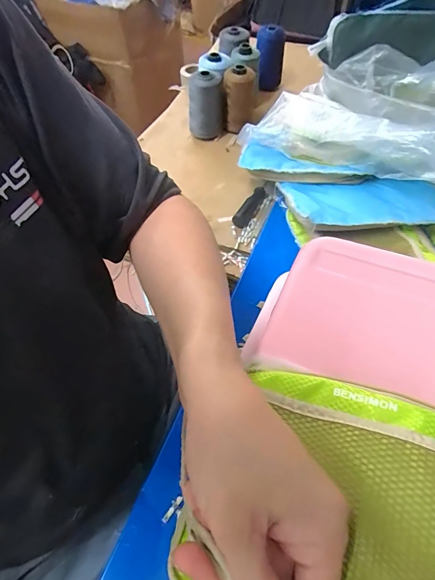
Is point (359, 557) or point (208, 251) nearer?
point (359, 557)

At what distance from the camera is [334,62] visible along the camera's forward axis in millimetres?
546

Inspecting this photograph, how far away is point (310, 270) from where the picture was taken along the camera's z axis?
1.113ft

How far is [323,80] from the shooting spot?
1.820 feet

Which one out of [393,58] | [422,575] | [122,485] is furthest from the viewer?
[393,58]

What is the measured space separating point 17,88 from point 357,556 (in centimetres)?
34.6

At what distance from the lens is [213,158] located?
678 millimetres

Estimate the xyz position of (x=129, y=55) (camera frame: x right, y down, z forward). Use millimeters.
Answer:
(-365, -970, 1397)

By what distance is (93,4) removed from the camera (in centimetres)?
130.1

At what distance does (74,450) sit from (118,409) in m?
0.061

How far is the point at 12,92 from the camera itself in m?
0.216

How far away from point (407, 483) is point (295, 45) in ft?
3.447

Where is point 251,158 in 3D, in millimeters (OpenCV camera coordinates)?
(57, -220, 565)

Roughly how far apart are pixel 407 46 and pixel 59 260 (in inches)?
20.76

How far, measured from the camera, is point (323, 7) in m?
1.122

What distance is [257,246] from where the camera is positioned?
0.549 meters

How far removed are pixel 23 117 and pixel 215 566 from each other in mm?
291

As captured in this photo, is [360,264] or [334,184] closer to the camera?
[360,264]

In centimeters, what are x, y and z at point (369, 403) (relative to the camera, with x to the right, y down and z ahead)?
(10.3, 7.7, 22.8)

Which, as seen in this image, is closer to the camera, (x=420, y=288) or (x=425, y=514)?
(x=425, y=514)

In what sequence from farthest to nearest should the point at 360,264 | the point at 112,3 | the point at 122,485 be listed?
the point at 112,3, the point at 122,485, the point at 360,264

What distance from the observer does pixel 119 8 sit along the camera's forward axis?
4.154 ft

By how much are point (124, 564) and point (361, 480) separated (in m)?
0.248
